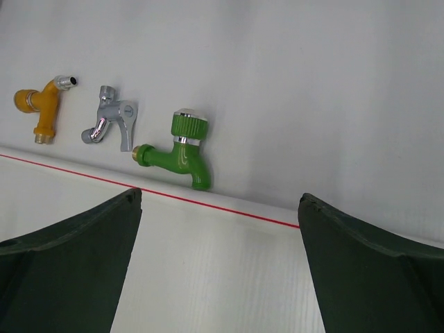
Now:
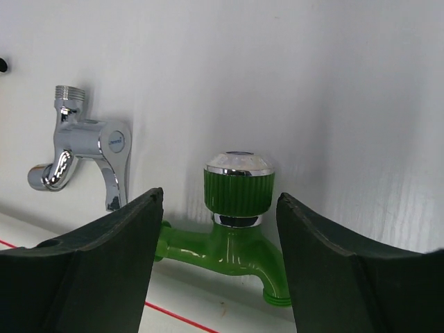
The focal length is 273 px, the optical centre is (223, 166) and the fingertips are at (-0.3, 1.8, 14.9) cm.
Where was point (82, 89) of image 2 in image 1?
[114, 88]
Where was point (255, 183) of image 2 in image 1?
[197, 122]
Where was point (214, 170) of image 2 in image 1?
[177, 113]
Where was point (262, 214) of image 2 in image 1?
[200, 140]
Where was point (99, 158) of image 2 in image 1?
[119, 119]
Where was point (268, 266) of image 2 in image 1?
[197, 168]
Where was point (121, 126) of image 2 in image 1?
[131, 103]
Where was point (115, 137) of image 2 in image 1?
[127, 109]
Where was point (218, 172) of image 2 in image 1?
[178, 114]
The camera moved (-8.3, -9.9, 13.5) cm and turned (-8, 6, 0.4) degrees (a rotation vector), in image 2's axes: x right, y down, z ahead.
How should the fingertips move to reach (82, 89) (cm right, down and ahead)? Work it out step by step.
In image 1: (114, 88)
Lens distortion: small
Corrected for the turn = (114, 88) rotated by (8, -6, -0.4) degrees = (71, 40)
Disparity in y = 40 − 89 = -49 px
Pixels from centre = 40 − 166 = -126 px
Depth = (focal length × move down − pixels from centre × move ahead) ÷ disparity = (273 × (-9.9) − (-126) × 13.5) ÷ (-49) = (-2702.7 − (-1701)) ÷ (-49) = -1001.7 ÷ (-49) = 20.4 cm
Right of the camera ≈ -10.7 cm
Down from the camera ≈ -5.8 cm
Offset = (right, down, depth) − fingertips = (-10.7, -5.8, 20.4) − (-0.3, 1.8, 14.9) = (-10.4, -7.6, 5.5) cm
Between the fingers? no
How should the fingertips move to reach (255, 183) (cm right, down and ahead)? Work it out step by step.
In image 1: (197, 122)
Lens distortion: small
Corrected for the turn = (197, 122) rotated by (8, -6, -0.4) degrees = (166, 81)
Disparity in y = 81 − 183 = -102 px
Pixels from centre = 81 − 166 = -85 px
Depth = (focal length × move down − pixels from centre × move ahead) ÷ disparity = (273 × (-9.9) − (-85) × 13.5) ÷ (-102) = (-2702.7 − (-1147.5)) ÷ (-102) = -1555.2 ÷ (-102) = 15.2 cm
Right of the camera = (x − centre x) × depth ÷ focal length = (255 − 223) × 15.2 ÷ 273 = 1.8 cm
Down from the camera = (y − centre y) × depth ÷ focal length = (183 − 166) × 15.2 ÷ 273 = 0.9 cm
Offset = (right, down, depth) − fingertips = (1.8, 0.9, 15.2) − (-0.3, 1.8, 14.9) = (2.1, -0.9, 0.3) cm
Between the fingers? maybe
